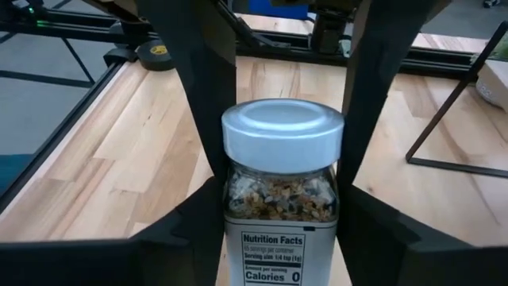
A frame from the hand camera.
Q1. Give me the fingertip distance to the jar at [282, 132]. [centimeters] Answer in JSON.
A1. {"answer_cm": 3.6}

